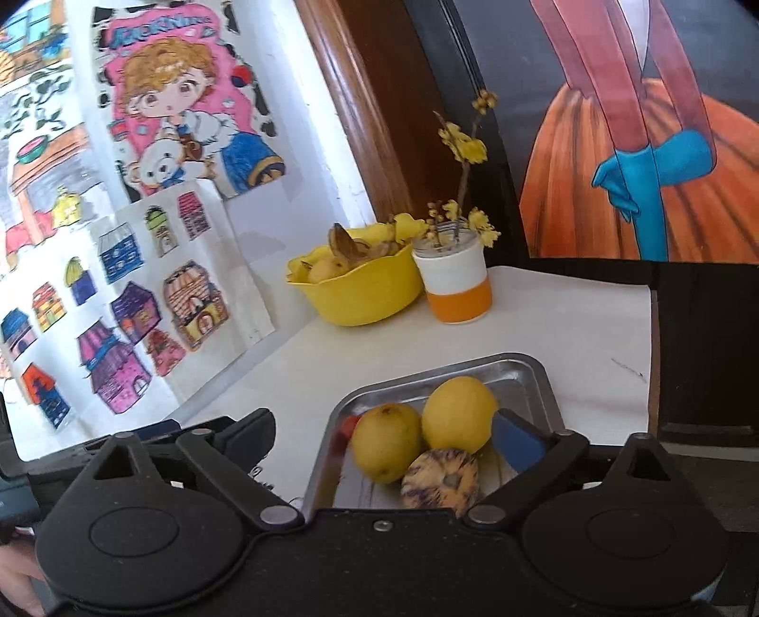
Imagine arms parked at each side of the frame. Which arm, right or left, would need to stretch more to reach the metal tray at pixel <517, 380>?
left
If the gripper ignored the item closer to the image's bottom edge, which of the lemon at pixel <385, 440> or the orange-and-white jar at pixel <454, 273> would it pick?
the orange-and-white jar
